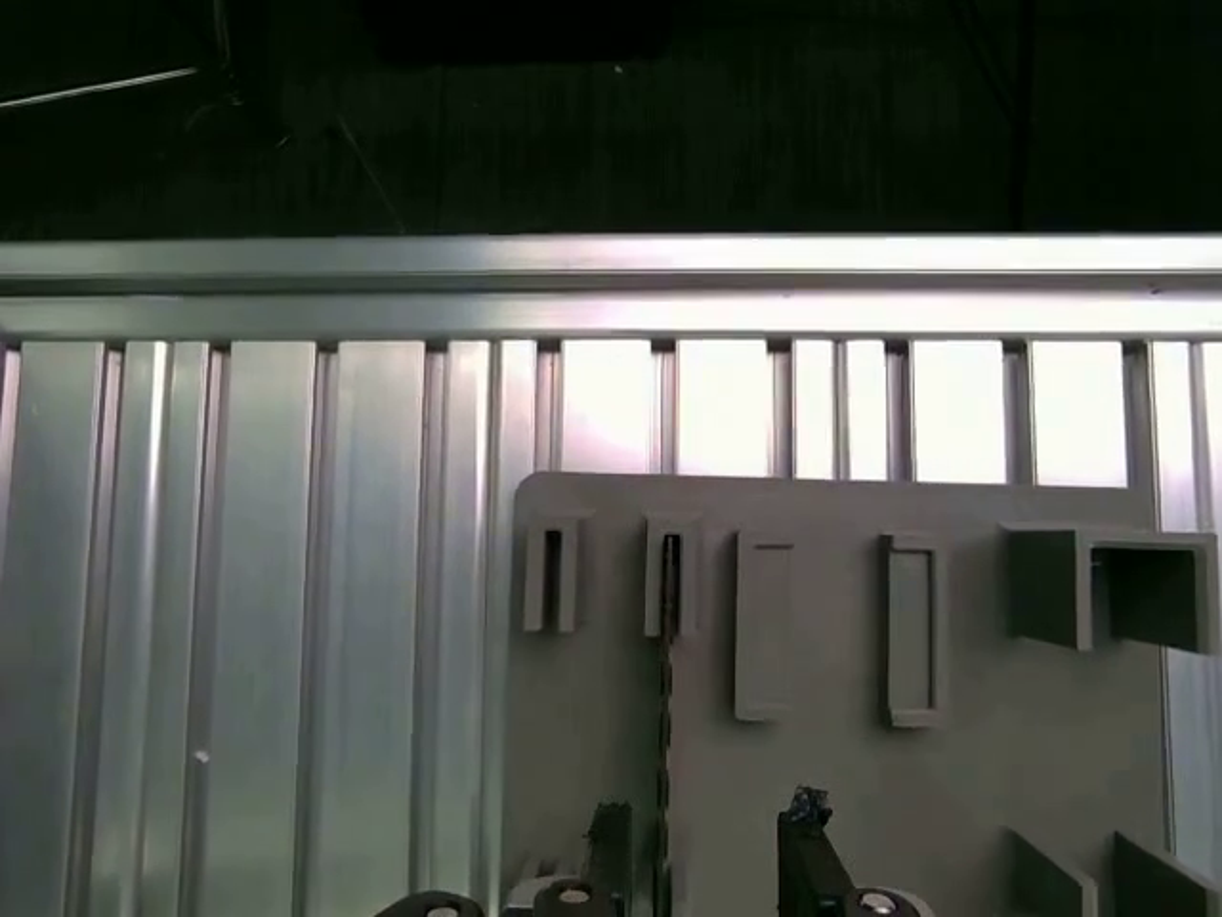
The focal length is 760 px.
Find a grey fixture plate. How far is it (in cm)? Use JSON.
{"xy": [1033, 736], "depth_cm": 23.9}
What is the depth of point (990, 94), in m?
1.053
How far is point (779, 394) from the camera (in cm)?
25.9
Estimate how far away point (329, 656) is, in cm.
25.5
